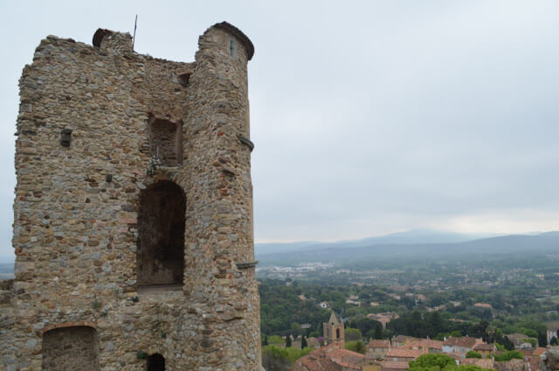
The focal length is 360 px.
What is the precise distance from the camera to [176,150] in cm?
895

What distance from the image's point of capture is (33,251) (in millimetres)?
6625

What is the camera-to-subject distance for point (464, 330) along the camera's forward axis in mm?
73438

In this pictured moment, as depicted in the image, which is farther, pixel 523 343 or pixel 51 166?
pixel 523 343

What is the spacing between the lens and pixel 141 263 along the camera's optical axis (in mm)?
9305

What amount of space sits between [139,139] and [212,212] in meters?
2.50

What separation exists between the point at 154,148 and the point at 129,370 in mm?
4962

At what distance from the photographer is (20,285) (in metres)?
6.46

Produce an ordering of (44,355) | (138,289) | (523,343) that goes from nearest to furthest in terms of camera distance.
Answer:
1. (44,355)
2. (138,289)
3. (523,343)

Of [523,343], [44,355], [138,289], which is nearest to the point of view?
[44,355]

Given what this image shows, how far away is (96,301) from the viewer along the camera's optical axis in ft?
23.0

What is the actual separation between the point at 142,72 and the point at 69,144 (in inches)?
92.3

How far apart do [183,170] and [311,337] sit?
244ft

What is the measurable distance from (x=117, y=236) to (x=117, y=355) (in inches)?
90.5

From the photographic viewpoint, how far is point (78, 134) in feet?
24.1

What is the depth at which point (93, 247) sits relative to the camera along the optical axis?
7152 mm

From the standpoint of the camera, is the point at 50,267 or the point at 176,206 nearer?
the point at 50,267

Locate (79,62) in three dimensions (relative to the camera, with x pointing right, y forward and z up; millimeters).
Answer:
(-4181, 7527, 2571)

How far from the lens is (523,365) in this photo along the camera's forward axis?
42.8 m

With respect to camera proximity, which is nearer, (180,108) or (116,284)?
(116,284)

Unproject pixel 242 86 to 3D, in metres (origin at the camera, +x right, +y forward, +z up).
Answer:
(-0.89, 8.63, 2.38)

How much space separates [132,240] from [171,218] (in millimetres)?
2402

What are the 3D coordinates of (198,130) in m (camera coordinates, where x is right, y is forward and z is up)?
(-1.79, 7.97, 1.21)
